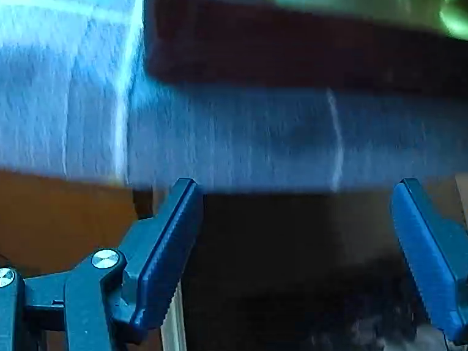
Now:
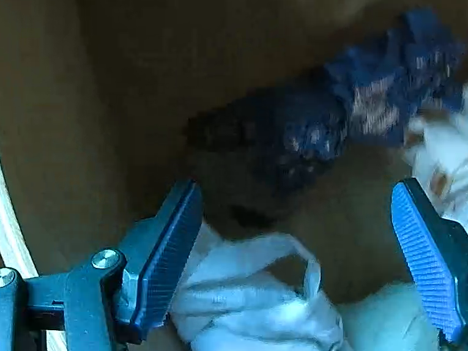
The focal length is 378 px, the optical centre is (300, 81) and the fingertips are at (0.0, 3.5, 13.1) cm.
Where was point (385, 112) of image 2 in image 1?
[368, 334]
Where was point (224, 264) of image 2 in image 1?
out of view
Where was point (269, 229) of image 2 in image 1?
out of view
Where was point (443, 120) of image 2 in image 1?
[398, 343]
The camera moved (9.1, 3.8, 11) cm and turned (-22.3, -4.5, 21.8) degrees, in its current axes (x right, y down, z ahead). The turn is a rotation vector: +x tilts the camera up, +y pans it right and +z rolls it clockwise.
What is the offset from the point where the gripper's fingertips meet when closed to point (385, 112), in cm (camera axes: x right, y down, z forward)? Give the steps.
Match in image 1: (368, 334)
Lens distortion: too large to triangulate
Estimated depth ~ 20.8 cm
Right of the camera = (x - centre x) * depth / focal length = (385 - 300) * 20.8 / 378 = 4.7 cm
Down from the camera = (y - centre y) * depth / focal length = (112 - 81) * 20.8 / 378 = 1.7 cm
Offset = (right, down, depth) - fingertips = (4.7, 1.7, 20.8) - (0.0, 3.5, 13.1) = (4.7, -1.8, 7.7) cm
If I closed now, would that point be between the fingertips? no
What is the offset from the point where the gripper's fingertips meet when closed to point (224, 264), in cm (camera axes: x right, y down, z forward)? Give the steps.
Match in image 1: out of view, so can't triangulate
Estimated depth ~ 14.5 cm
Right of the camera ~ -3.2 cm
Down from the camera ~ 7.8 cm
Offset = (right, down, depth) - fingertips = (-3.2, 7.8, 14.5) - (0.0, 3.5, 13.1) = (-3.2, 4.3, 1.4) cm
If I closed now, would that point be between the fingertips? no
